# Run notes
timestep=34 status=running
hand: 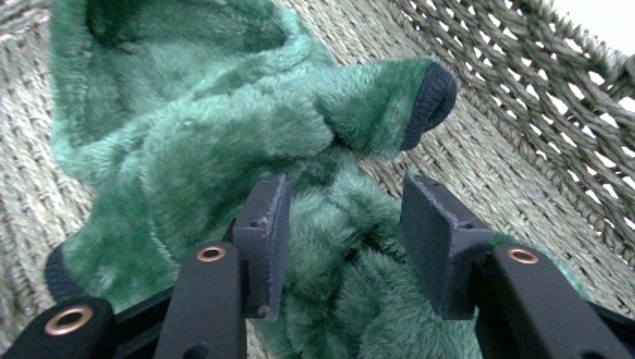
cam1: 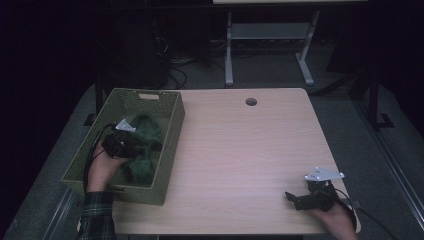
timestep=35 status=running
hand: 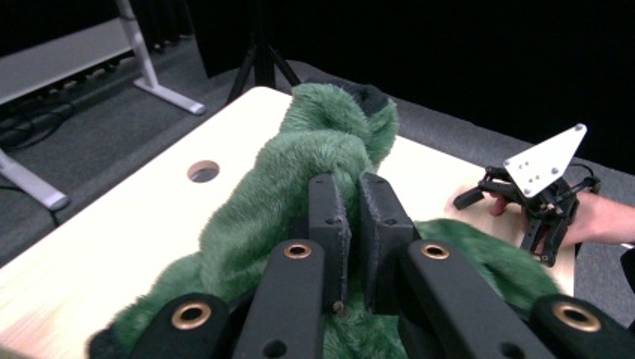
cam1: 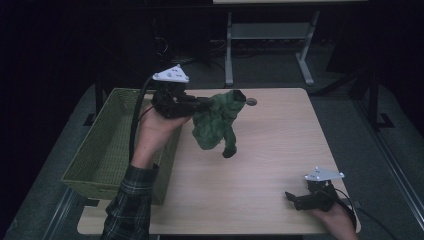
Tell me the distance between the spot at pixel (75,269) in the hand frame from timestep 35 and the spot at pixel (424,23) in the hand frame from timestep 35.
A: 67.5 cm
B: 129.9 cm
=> B
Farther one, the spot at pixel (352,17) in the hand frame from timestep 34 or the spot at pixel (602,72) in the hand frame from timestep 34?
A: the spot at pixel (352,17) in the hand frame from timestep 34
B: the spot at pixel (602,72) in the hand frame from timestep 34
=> A
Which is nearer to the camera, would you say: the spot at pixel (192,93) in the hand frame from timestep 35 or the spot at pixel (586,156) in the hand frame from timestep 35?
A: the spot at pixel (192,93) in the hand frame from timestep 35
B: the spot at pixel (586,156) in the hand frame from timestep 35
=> B
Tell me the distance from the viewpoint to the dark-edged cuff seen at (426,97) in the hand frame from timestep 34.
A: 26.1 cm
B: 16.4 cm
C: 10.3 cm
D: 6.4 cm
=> C
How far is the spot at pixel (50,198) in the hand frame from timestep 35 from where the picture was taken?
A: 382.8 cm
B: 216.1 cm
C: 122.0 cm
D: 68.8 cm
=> C
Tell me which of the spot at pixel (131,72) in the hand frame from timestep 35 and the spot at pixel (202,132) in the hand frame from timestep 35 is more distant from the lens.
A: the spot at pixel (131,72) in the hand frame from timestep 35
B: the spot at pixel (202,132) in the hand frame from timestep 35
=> A
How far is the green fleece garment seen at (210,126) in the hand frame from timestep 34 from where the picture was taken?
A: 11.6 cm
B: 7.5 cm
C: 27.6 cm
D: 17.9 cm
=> A
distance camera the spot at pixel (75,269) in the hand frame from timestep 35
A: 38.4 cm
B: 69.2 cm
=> A
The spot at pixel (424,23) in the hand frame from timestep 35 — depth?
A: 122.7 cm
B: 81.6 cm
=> A
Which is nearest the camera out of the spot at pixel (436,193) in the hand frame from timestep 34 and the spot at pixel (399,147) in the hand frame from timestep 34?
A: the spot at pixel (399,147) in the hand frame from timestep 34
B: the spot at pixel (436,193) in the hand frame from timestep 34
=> B
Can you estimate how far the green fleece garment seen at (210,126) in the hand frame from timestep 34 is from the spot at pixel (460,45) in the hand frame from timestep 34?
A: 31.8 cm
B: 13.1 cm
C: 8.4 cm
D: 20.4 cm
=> B
